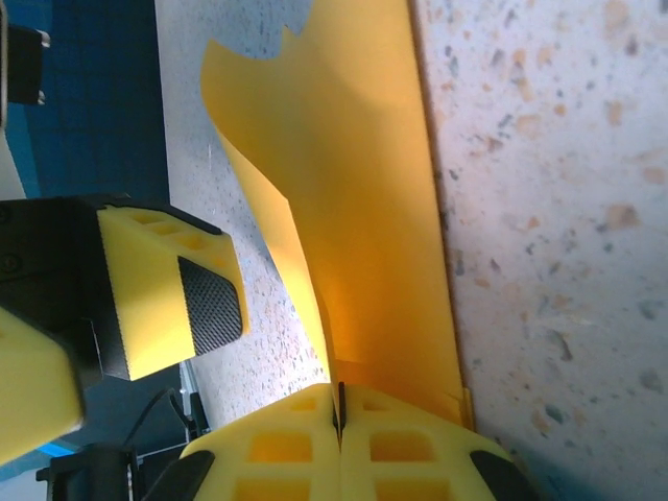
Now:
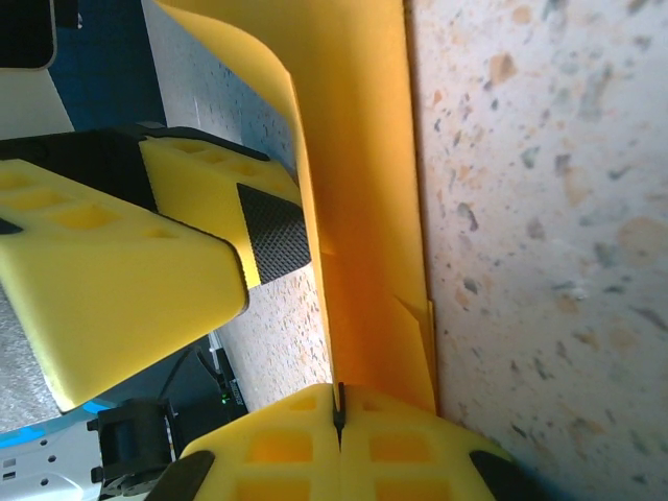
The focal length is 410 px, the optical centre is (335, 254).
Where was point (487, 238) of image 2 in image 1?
[583, 373]
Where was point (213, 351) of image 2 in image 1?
[185, 394]
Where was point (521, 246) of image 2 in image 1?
[628, 392]
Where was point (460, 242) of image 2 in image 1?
[546, 368]
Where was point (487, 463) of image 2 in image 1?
on the gripper
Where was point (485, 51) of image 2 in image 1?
[603, 196]
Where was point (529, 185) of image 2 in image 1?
[646, 335]
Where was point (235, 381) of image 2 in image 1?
[208, 430]
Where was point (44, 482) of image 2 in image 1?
out of view
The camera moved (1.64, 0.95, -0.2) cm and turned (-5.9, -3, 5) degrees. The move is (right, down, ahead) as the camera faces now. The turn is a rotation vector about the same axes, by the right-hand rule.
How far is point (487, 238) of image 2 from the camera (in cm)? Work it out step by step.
Same point in image 1: (583, 373)
Lens distortion: small
Corrected for the turn = (583, 373) rotated by (5.9, 3, -5) degrees = (615, 309)
Shift in x = 615 - 487 = 128 px
Pixels from centre = 615 - 335 = 280 px
Depth = (focal length * move right - pixels from centre * move ahead) / shift = (410 * 1.64 - 280 * (-0.2)) / 128 = (672.4 - (-56)) / 128 = 728.4 / 128 = 5.7 cm
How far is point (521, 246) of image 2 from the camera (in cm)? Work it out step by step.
Same point in image 1: (628, 392)
Lens distortion: small
Corrected for the turn = (628, 392) rotated by (5.9, 3, -5) degrees = (663, 324)
Shift in x = 663 - 521 = 142 px
Pixels from centre = 663 - 335 = 328 px
Depth = (focal length * move right - pixels from centre * move ahead) / shift = (410 * 1.64 - 328 * (-0.2)) / 142 = (672.4 - (-65.6)) / 142 = 738 / 142 = 5.2 cm
